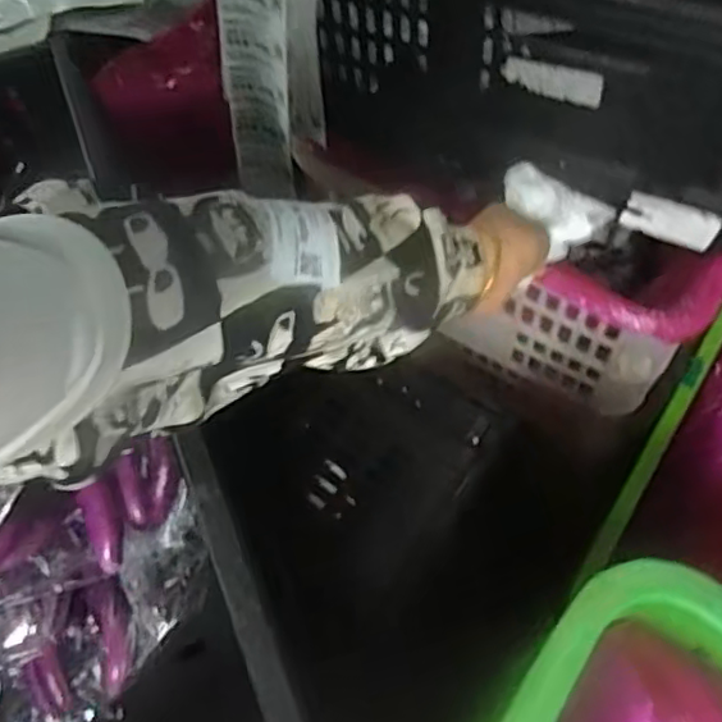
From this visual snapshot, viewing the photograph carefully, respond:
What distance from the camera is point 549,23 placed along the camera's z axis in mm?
463

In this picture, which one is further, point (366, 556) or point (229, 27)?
point (366, 556)

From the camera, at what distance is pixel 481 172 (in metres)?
0.621

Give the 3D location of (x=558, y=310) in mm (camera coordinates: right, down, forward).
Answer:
(178, -48, 639)

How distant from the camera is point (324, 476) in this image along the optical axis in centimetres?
64.8

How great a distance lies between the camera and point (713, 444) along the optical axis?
721 millimetres

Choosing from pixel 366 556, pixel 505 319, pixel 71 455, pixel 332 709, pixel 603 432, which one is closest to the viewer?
pixel 71 455

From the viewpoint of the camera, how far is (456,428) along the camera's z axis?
0.653m

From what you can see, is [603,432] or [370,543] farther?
[603,432]

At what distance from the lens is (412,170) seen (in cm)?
64.2

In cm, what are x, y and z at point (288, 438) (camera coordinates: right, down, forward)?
(-6.1, 6.1, 66.2)

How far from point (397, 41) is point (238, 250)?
13.17 inches

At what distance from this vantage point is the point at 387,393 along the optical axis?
2.200 feet

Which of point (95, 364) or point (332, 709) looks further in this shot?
point (332, 709)

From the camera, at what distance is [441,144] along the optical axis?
2.013 ft

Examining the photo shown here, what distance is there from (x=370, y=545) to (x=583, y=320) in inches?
10.26

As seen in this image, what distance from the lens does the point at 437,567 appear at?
0.612 metres

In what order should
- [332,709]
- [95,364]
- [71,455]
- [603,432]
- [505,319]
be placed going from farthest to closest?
[603,432] → [505,319] → [332,709] → [71,455] → [95,364]

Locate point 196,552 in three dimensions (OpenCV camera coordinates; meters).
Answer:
(-0.113, 0.127, 0.551)

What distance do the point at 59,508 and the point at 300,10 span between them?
1.252 feet

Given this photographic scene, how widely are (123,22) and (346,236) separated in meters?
0.499

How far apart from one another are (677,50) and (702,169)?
122 millimetres

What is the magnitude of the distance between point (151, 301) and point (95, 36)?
0.546 meters
